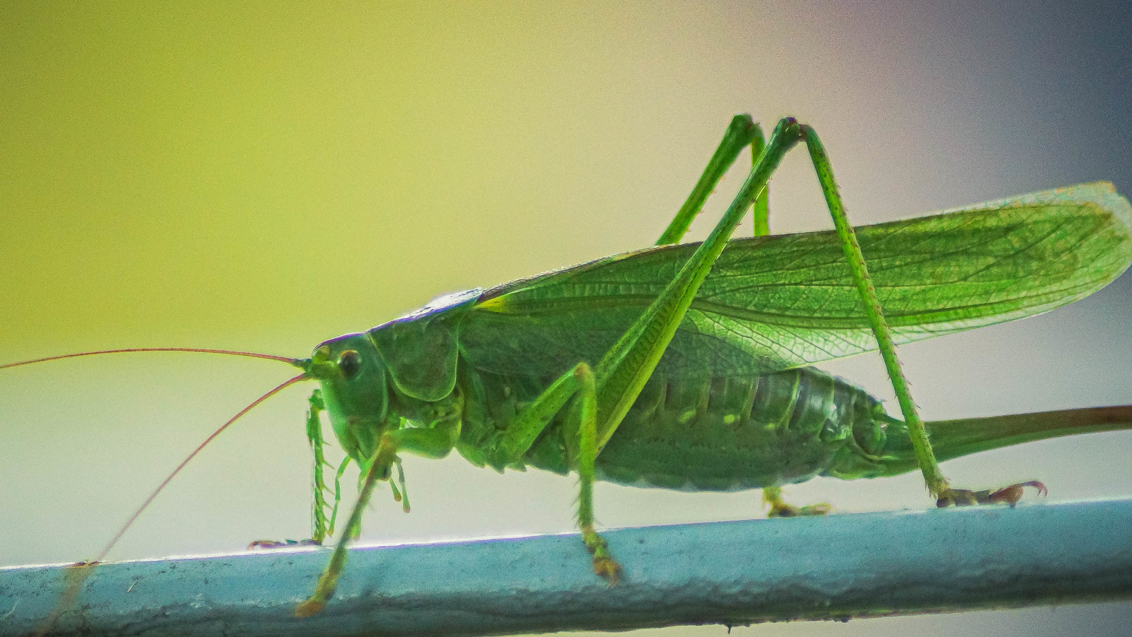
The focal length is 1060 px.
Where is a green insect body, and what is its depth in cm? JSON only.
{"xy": [724, 353], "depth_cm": 5.9}
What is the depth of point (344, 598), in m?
0.038
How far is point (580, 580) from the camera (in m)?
0.037
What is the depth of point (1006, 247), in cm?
5.8
